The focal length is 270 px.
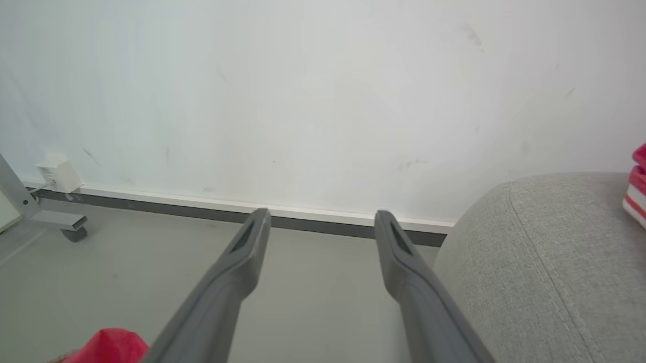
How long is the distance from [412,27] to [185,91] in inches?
17.78

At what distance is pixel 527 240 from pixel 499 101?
324 mm

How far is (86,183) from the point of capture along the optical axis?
0.804m

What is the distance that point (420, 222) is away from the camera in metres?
0.591

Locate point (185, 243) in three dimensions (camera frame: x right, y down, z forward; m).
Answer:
(-0.363, 0.163, 0.677)

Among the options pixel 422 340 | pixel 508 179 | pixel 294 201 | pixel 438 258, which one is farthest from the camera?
pixel 294 201

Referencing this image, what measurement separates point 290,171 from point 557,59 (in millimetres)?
506

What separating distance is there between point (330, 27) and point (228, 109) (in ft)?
0.852

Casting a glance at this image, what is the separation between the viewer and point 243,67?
505 millimetres

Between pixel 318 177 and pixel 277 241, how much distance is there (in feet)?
0.674

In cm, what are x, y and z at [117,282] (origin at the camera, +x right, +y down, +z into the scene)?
(-47.5, 23.1, 57.8)

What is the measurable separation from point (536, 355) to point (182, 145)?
0.705m

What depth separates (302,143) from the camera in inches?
22.08

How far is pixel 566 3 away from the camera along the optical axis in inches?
13.85

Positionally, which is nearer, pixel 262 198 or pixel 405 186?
pixel 405 186

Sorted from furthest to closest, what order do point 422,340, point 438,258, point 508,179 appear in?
point 508,179, point 438,258, point 422,340

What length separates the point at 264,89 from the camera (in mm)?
518

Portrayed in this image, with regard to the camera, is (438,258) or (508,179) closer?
(438,258)

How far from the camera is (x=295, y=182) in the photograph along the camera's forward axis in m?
0.619

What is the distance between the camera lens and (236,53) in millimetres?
494

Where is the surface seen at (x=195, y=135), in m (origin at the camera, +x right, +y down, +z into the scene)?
(-0.294, -0.106, 0.612)

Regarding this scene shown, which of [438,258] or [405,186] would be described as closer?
[438,258]

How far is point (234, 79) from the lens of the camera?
20.55 inches
